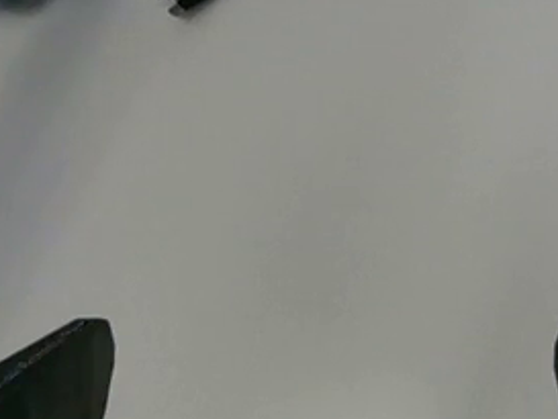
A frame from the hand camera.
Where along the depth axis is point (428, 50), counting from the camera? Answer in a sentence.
The estimated depth of point (428, 50) from the camera is 460 mm.

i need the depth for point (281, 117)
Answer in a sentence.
The depth of point (281, 117) is 490 mm.

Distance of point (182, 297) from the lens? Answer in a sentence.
The distance from the camera to point (182, 297) is 474 mm.

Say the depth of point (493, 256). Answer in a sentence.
The estimated depth of point (493, 256) from the camera is 398 mm.

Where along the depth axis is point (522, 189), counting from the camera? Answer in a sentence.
Measured from the camera, point (522, 189) is 404 mm away.

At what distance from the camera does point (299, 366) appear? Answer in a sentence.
The scene depth at point (299, 366) is 424 mm.

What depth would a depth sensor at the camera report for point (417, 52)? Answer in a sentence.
The estimated depth of point (417, 52) from the camera is 463 mm.

